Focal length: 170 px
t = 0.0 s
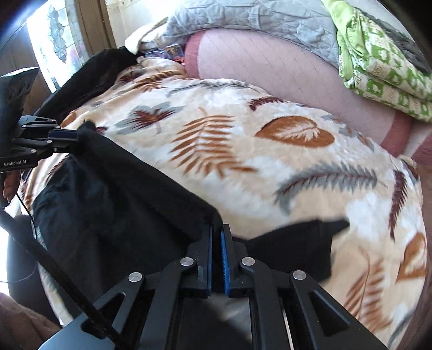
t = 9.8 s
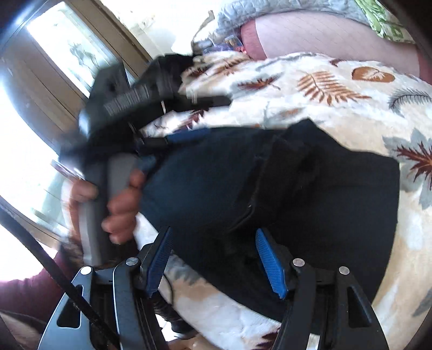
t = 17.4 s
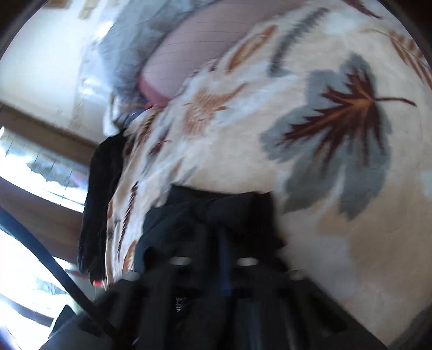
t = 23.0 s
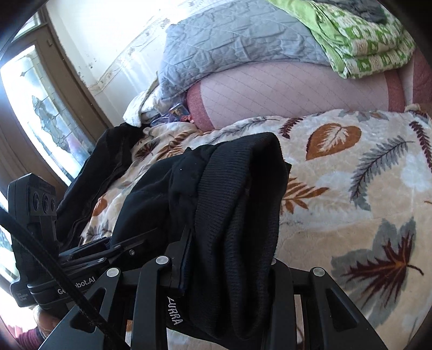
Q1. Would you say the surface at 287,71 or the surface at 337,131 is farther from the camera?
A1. surface at 287,71

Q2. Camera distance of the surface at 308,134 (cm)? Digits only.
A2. 31.2

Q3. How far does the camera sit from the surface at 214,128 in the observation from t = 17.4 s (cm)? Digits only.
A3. 22.3

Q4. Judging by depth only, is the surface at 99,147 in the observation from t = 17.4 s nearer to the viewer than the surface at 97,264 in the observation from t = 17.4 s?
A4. no

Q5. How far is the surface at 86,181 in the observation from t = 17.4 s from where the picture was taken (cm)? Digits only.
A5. 103.2

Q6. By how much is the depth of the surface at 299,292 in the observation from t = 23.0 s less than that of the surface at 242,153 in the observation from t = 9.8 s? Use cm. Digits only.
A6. 13.1

